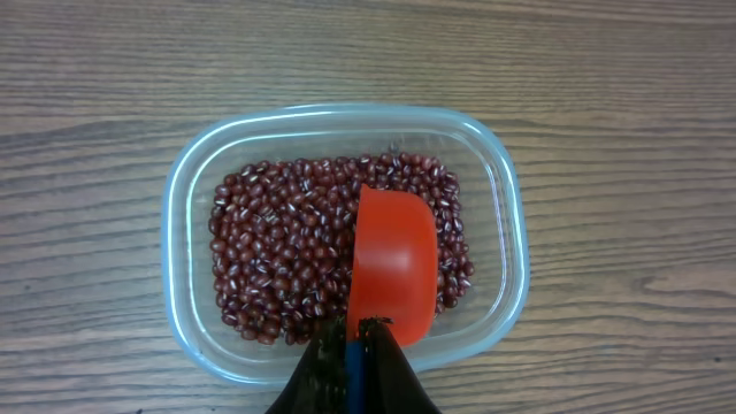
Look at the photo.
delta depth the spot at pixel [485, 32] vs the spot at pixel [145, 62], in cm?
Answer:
Something like 4.5 cm.
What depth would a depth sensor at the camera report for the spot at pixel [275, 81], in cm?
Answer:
It's roughly 23.9 cm from the lens.
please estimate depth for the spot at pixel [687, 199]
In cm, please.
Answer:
About 28.4 cm.
